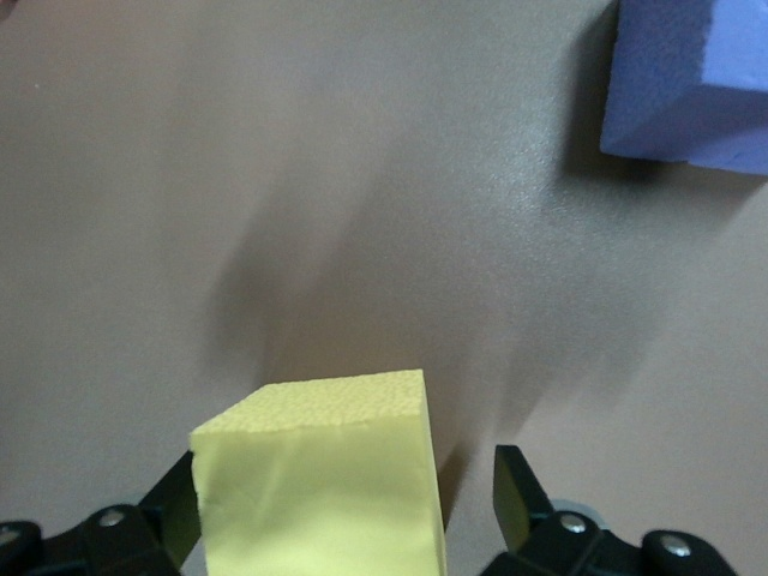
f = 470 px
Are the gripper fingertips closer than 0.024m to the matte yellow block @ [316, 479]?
No.
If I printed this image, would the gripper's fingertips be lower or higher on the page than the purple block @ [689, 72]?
The gripper's fingertips are lower in the image.
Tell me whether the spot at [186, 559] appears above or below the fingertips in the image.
The spot at [186, 559] appears below the fingertips in the image.
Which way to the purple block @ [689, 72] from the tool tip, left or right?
Right for the purple block @ [689, 72].
